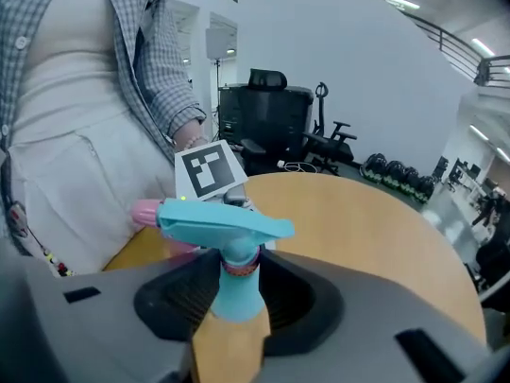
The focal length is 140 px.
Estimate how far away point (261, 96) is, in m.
1.22
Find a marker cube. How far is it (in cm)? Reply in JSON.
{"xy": [210, 171], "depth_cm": 16.3}
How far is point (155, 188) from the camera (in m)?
0.26
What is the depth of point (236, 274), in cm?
10.2
